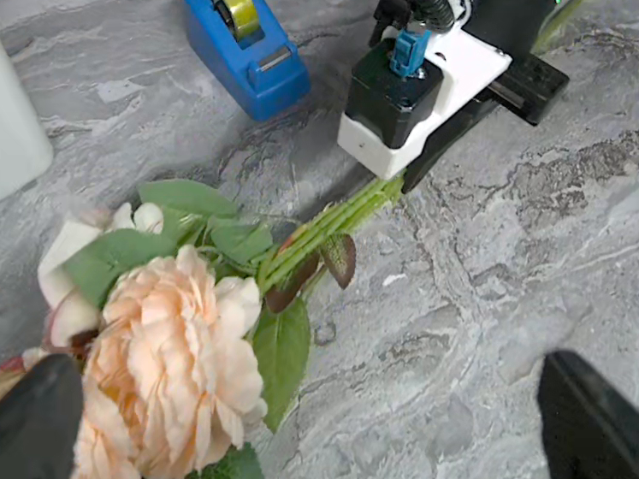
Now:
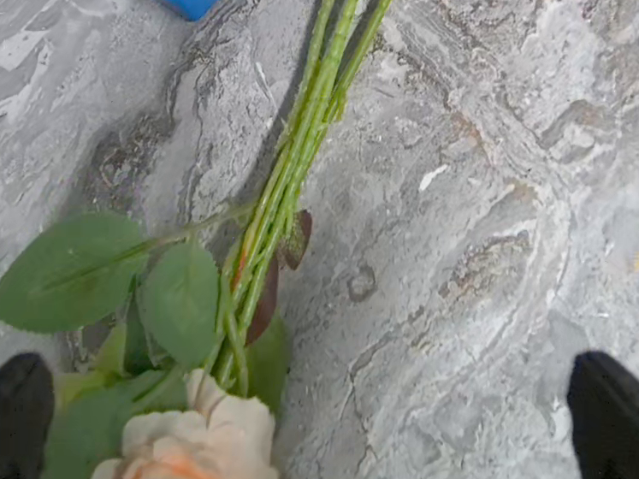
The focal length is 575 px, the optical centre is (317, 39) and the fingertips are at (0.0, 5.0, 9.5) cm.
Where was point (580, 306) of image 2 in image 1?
[473, 396]
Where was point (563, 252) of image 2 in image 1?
[469, 357]
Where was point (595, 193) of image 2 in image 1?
[499, 325]
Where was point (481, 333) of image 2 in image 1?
[400, 393]
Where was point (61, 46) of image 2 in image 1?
[151, 101]
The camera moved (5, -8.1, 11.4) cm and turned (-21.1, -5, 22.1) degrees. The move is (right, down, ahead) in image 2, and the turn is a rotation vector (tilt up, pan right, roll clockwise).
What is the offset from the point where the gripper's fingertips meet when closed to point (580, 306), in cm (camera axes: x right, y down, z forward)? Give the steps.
Same point in image 1: (473, 396)
Lens distortion: small
Corrected for the turn = (473, 396) rotated by (21.1, 5, -22.1) degrees = (580, 77)
Shift in y = 77 − 306 = -229 px
Pixels from centre = 77 − 39 = 38 px
Depth = (focal length × move down − pixels from centre × move ahead) ÷ shift = (575 × (-8.1) − 38 × 11.4) ÷ (-229) = (-4657.5 − 433.2) ÷ (-229) = -5090.7 ÷ (-229) = 22.2 cm
Right of the camera ≈ 10.2 cm
Down from the camera ≈ 9.7 cm
From the fingertips = (right, down, depth) − fingertips = (10.2, 9.7, 22.2) − (0.0, 5.0, 9.5) = (10.2, 4.7, 12.7) cm
Would closing now pinch that exact spot? no
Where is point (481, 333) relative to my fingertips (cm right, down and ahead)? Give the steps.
Same point in image 1: (400, 393)
Lens distortion: small
Corrected for the turn = (400, 393) rotated by (21.1, 5, -22.1) degrees = (515, 97)
Shift in y = 97 − 333 = -236 px
Pixels from centre = 97 − 39 = 58 px
Depth = (focal length × move down − pixels from centre × move ahead) ÷ shift = (575 × (-8.1) − 58 × 11.4) ÷ (-236) = (-4657.5 − 661.2) ÷ (-236) = -5318.7 ÷ (-236) = 22.5 cm
Right of the camera ≈ 6.4 cm
Down from the camera ≈ 10.8 cm
From the fingertips = (right, down, depth) − fingertips = (6.4, 10.8, 22.5) − (0.0, 5.0, 9.5) = (6.4, 5.8, 13.0) cm
Would closing now pinch that exact spot? no
